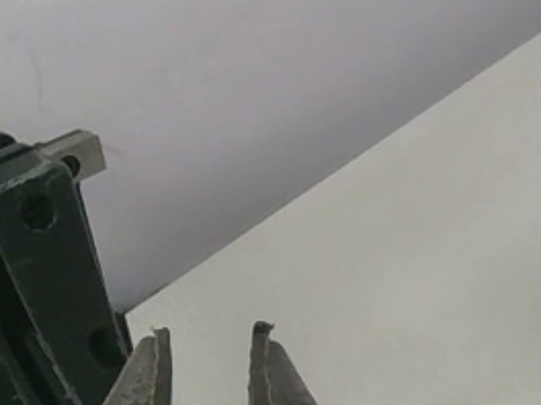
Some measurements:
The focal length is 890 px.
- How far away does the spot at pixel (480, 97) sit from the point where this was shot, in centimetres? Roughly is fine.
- 81 cm.
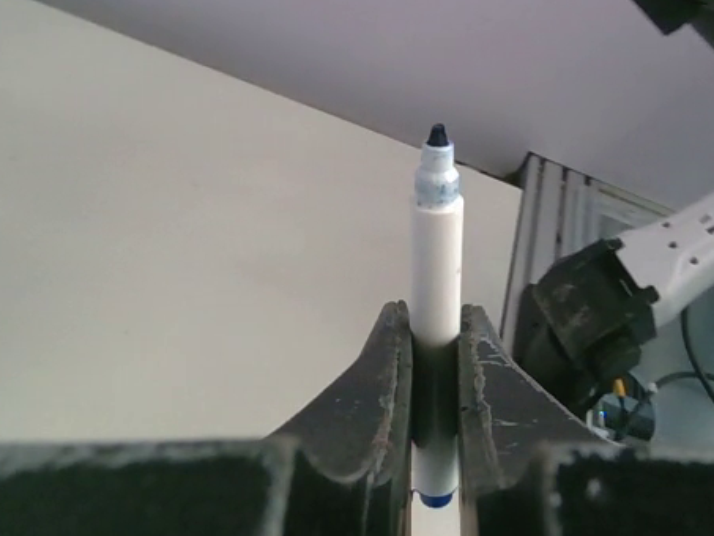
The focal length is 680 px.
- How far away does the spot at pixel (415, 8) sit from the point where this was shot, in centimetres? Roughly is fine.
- 70 cm.
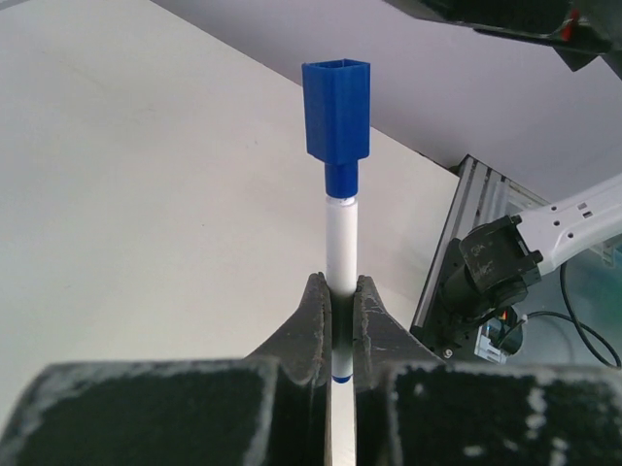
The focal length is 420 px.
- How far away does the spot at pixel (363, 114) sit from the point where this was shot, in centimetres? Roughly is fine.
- 10 cm.
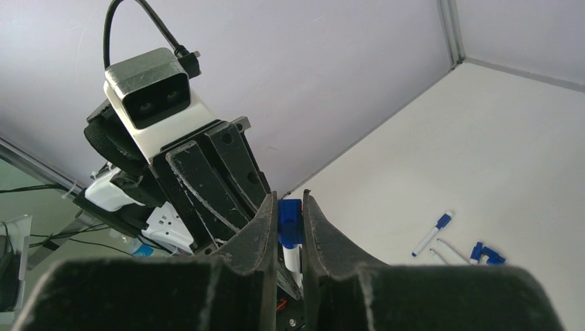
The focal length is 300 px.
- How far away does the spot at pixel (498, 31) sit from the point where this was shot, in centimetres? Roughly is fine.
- 72 cm.
